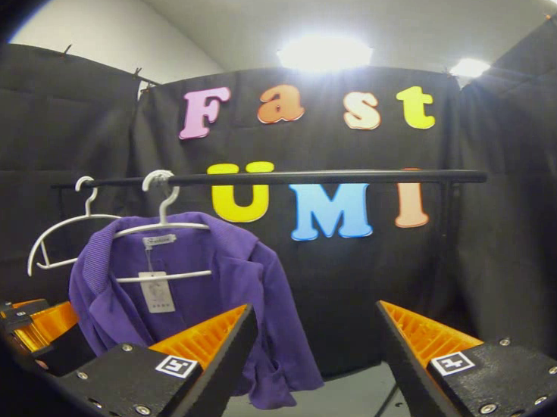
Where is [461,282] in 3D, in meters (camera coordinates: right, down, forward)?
(0.724, 0.364, 0.742)

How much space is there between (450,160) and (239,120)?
3.439 ft

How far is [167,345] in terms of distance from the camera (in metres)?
0.093

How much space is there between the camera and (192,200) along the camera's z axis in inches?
45.57

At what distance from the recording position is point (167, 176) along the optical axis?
0.338 metres

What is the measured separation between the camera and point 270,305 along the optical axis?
1.442 ft

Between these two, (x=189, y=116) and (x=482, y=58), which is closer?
(x=189, y=116)

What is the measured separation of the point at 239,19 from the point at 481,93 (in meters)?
2.619

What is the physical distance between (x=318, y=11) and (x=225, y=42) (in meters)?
1.352

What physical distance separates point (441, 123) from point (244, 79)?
103.8cm

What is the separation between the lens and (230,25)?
2.035 m

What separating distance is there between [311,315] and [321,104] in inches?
46.83

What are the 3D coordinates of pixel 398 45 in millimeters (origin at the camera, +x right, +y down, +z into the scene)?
(1354, -2232, 2008)

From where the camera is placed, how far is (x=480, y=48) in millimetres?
1455

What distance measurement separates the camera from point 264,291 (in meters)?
0.434

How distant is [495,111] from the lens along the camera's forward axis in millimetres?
600

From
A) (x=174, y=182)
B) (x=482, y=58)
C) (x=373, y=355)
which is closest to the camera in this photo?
(x=174, y=182)

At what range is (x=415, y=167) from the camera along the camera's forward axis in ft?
3.182

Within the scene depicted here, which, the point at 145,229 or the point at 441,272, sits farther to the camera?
the point at 441,272

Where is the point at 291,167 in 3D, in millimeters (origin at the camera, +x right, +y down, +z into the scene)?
(56, -210, 1089)

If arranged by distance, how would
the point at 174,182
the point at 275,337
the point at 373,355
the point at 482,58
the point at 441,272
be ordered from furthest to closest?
the point at 482,58
the point at 373,355
the point at 441,272
the point at 275,337
the point at 174,182

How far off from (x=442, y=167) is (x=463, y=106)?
0.394m

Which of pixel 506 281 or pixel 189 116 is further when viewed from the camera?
pixel 189 116
